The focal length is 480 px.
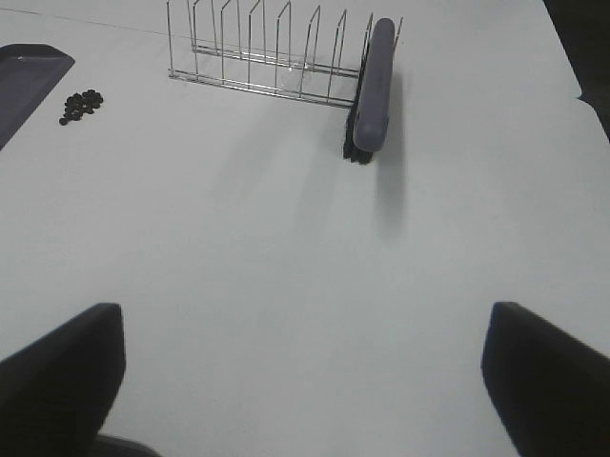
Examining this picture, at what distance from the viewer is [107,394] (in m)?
0.109

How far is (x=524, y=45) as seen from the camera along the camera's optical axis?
0.811 metres

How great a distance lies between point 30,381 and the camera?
81 millimetres

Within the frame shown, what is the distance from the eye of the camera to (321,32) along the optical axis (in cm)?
79.0

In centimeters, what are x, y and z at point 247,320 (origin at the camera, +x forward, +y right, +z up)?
(40.6, -4.9, -9.2)

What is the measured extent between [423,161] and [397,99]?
134 mm

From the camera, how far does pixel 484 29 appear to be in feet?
2.758

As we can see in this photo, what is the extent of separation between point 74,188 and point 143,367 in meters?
0.224

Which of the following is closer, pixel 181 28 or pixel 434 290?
pixel 434 290

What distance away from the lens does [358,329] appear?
1.339 feet

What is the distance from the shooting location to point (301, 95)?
0.657m

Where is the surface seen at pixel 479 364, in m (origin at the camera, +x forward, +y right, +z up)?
(0.396, 0.144, -0.125)

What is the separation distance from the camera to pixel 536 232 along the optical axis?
506mm

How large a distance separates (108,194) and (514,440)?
1.530 ft

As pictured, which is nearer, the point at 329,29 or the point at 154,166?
the point at 154,166

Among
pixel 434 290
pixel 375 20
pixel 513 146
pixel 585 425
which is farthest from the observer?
pixel 375 20

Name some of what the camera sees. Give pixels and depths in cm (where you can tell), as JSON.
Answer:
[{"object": "wire rack", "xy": [258, 52]}, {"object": "brush", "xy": [372, 86], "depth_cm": 44.1}]

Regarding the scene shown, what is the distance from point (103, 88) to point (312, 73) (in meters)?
0.286
